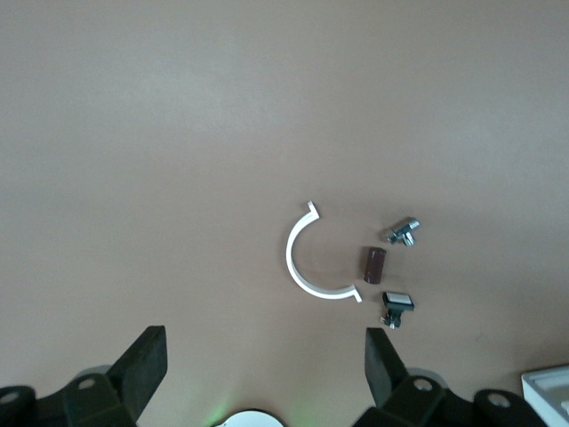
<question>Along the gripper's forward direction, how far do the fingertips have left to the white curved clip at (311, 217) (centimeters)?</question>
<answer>~43.2 centimeters</answer>
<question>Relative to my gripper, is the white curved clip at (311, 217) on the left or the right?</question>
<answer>right</answer>
